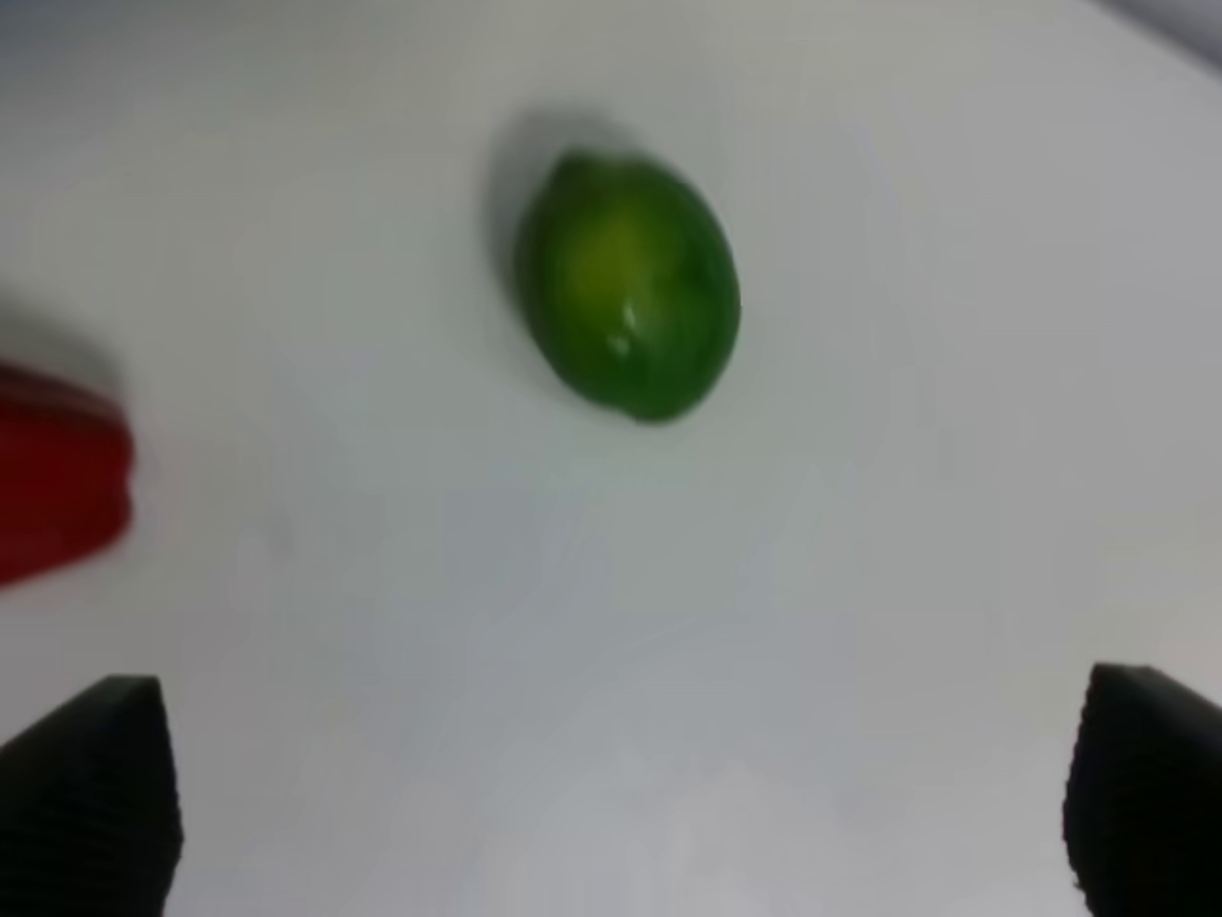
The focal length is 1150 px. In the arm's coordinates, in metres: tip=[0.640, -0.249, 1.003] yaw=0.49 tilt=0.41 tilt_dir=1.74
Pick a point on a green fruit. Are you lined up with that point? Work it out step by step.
Green fruit: at (627, 281)
Going straight down, the gripper lands at: (510, 557)
Gap right in the picture ≈ 0.029 m
Gap up in the picture ≈ 0.083 m
Picture right, in the arm's axes = (cos(yaw), sin(yaw)) = (cos(0.49), sin(0.49)) = (0.882, 0.471)
Picture up, in the arm's axes = (-sin(yaw), cos(yaw)) = (-0.471, 0.882)
Move = gap right × picture right + gap up × picture up = 0.029 × (0.882, 0.471) + 0.083 × (-0.471, 0.882) = (-0.014, 0.087) m
New position = tip + move = (0.640, -0.249) + (-0.014, 0.087) = (0.626, -0.162) m
Distance to move = √((-0.014)² + 0.087²) = 0.088 m
Lined up (within 0.02 m)? 0.088 ≥ 0.02, so no
